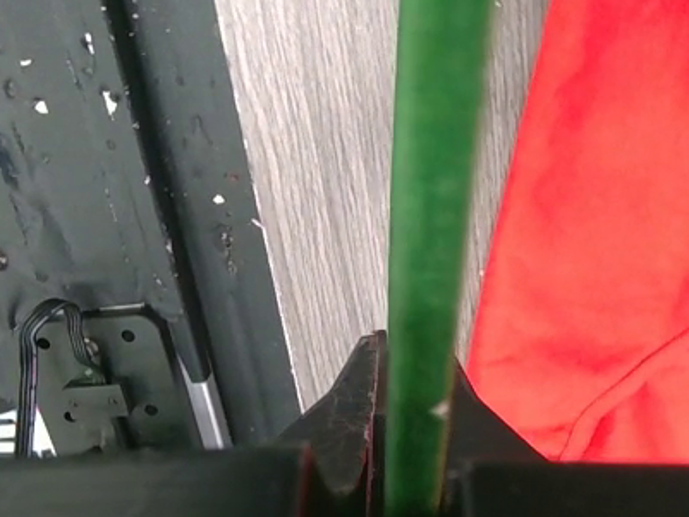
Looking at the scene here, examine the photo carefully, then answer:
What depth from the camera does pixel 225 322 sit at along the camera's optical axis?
0.331 metres

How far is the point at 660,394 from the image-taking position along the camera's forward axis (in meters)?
0.296

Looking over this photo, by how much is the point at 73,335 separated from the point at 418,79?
0.307 metres

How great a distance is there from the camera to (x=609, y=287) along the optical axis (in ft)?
0.893

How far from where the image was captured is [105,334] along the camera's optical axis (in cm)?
32.2

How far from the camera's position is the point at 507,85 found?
0.857 ft

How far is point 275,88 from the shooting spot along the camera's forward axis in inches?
10.81

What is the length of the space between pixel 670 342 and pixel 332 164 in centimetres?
16.4

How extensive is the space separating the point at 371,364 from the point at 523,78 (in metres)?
0.177

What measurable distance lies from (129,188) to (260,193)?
5.6 centimetres

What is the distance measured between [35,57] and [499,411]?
241 mm

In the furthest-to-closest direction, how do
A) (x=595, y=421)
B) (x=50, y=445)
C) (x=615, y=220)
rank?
(x=50, y=445)
(x=595, y=421)
(x=615, y=220)

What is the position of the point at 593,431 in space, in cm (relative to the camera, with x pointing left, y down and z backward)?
(-11.2, 7.8, -29.1)

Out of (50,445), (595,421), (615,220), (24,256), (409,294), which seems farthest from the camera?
(50,445)

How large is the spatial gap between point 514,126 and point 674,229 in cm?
7.8

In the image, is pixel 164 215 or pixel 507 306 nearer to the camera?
pixel 507 306

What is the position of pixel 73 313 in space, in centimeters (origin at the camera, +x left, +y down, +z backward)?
(12.1, 2.5, -31.8)

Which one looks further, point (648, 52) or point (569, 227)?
point (569, 227)

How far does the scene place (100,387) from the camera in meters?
0.332

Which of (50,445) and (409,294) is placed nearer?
(409,294)

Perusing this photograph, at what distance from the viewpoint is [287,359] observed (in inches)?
12.89

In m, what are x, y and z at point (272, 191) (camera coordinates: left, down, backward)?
(0.030, -0.028, -0.291)

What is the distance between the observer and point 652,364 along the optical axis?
0.277 m
